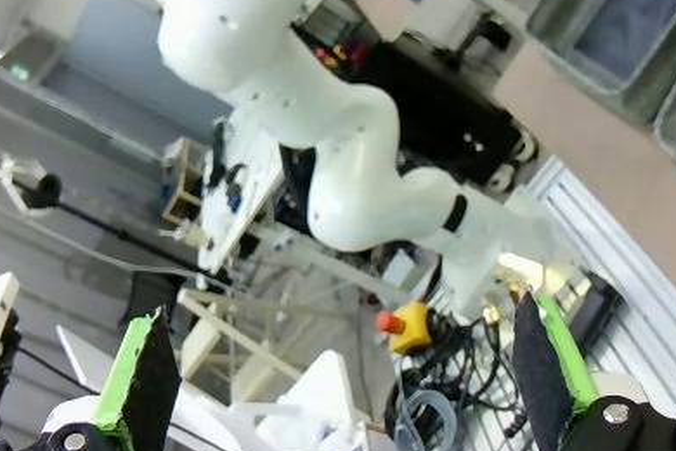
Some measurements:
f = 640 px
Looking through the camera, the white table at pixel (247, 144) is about 2.54m away.
